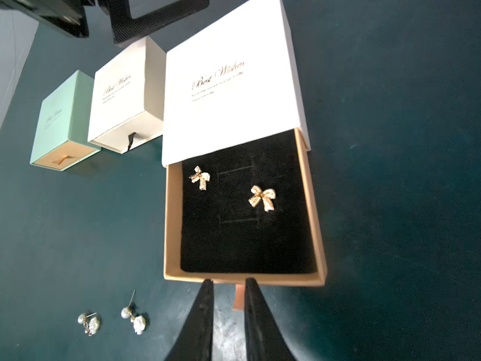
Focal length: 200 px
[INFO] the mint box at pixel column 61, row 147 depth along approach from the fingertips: 16cm
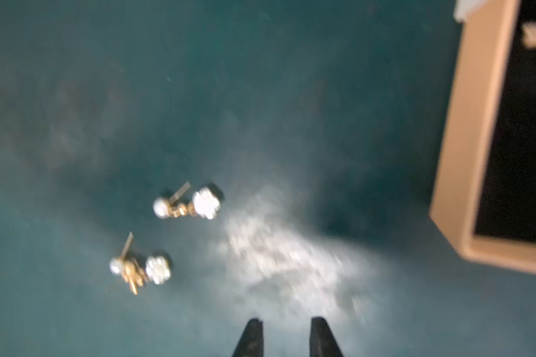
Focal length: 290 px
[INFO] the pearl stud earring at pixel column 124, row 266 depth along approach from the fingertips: 5cm
